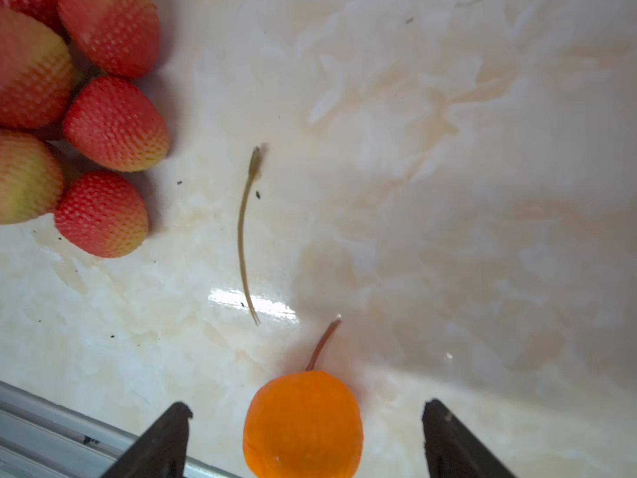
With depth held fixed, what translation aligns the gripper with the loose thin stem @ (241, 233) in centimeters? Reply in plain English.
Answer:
3 cm to the left and 3 cm up, then it's aligned.
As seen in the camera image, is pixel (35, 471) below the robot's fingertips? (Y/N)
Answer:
Y.
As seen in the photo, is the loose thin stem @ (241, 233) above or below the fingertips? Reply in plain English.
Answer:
In the photo, the loose thin stem @ (241, 233) is above the fingertips.
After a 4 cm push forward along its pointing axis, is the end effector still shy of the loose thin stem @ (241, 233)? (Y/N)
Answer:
Y
